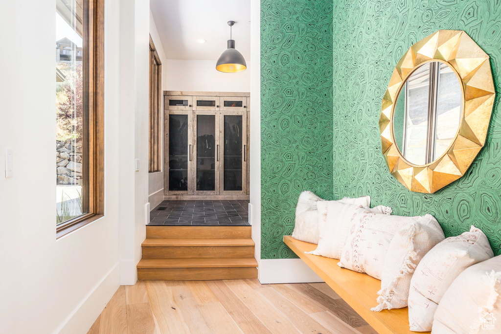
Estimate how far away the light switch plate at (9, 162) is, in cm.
109.0
